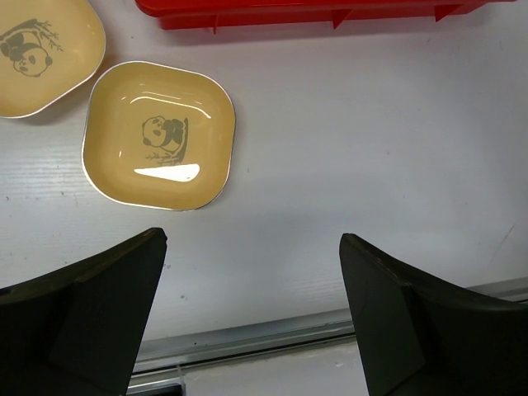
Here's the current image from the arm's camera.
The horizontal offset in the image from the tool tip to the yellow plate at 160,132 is 10.8cm left.
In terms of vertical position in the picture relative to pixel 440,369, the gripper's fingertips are further up.
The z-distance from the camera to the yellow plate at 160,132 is 35.1cm.
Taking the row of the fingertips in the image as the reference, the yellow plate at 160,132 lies above it.
